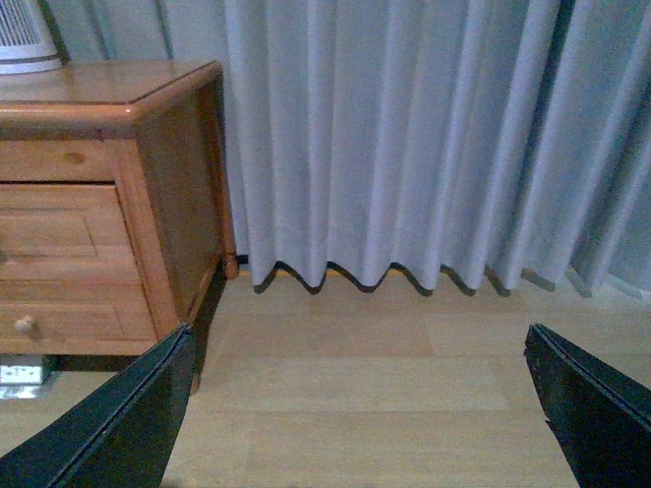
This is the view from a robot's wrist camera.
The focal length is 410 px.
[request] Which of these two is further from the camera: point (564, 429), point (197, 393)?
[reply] point (197, 393)
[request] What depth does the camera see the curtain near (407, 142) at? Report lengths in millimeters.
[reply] 807
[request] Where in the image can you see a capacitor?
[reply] Capacitor not visible
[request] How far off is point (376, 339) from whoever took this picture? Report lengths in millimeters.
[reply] 844
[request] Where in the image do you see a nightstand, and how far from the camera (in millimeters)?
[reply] (174, 203), 592 mm
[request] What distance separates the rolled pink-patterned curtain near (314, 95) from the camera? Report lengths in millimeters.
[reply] Not in this picture
